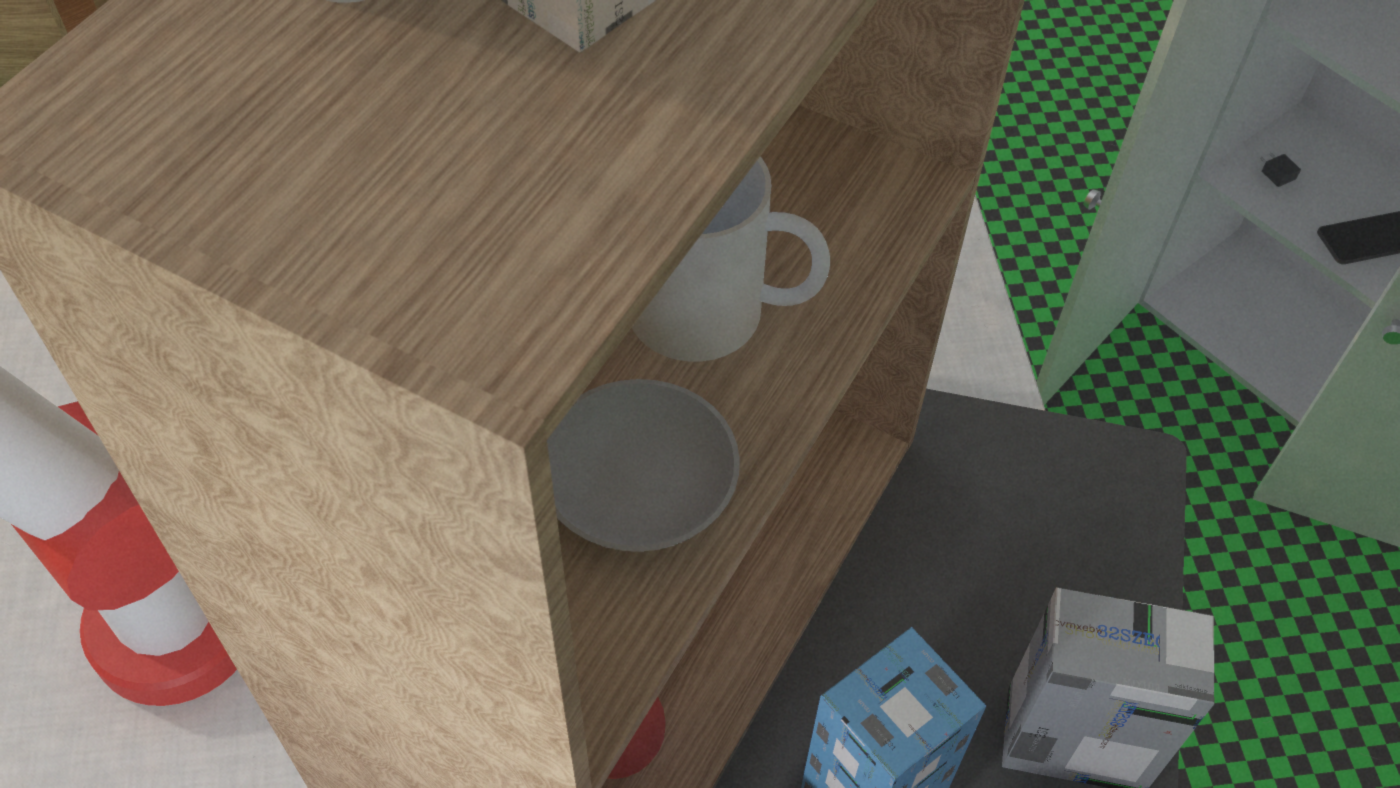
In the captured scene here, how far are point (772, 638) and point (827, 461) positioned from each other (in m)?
0.166

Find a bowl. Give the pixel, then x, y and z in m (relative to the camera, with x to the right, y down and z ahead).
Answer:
(641, 465), at (-0.032, 0.039, 0.777)

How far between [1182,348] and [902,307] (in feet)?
4.695

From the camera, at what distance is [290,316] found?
0.438 m

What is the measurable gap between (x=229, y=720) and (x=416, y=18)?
2.235 feet

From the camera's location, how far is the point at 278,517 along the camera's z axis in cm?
57.2

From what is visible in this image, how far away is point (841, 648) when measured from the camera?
1.075 m

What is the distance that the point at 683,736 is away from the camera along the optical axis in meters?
1.021

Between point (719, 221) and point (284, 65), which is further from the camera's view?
point (719, 221)

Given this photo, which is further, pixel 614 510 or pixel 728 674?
pixel 728 674

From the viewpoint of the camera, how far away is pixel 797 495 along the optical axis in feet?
3.740

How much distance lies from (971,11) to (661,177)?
41.4 centimetres

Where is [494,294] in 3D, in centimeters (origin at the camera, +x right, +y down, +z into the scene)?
(-6.4, -3.1, 44.5)

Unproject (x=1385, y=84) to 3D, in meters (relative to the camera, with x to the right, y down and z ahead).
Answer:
(0.874, -0.395, 1.810)

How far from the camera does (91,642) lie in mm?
1031

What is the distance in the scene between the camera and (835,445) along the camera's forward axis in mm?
1168

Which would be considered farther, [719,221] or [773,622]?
[773,622]

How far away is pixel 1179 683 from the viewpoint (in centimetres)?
88.7
